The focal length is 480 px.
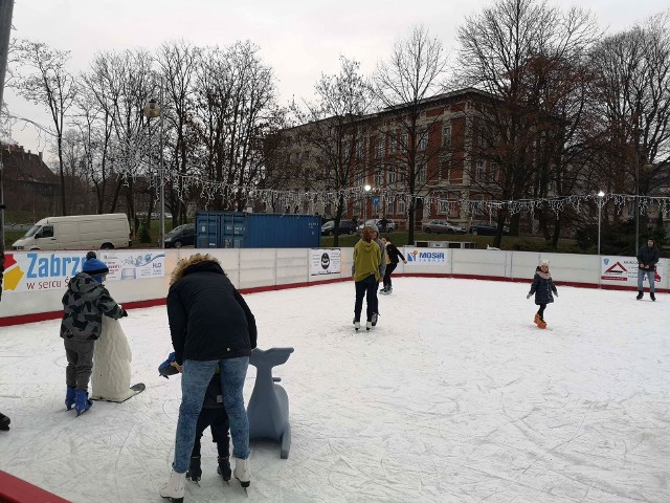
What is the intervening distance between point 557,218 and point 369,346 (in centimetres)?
2379

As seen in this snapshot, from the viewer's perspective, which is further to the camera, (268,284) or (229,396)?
(268,284)

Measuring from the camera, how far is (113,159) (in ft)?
51.1

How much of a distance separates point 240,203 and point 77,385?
89.8ft

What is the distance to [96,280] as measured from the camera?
15.0ft

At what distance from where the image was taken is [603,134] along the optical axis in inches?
1084

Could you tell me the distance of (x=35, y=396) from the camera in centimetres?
512

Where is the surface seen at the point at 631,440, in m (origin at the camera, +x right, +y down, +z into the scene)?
(2.65, 1.68, 4.31)

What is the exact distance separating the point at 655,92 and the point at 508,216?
439 inches

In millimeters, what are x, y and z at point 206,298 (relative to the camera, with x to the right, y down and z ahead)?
(-763, 277, 2877)

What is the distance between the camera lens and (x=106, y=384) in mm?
4969

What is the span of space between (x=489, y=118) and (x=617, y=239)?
10.00m

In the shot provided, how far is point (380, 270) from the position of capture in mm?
9625

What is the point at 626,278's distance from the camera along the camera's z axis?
17359 mm

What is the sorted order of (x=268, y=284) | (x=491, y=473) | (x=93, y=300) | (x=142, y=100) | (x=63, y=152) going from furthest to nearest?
(x=142, y=100)
(x=63, y=152)
(x=268, y=284)
(x=93, y=300)
(x=491, y=473)

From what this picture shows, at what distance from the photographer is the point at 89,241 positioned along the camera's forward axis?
960 inches

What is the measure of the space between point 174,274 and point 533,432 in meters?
3.52

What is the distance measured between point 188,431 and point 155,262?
9746 mm

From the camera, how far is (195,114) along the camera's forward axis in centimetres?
2980

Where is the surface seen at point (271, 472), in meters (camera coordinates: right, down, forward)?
(-0.47, 1.62, 3.55)

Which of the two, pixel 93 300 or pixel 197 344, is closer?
pixel 197 344

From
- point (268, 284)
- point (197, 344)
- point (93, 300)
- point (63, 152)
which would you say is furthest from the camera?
point (63, 152)
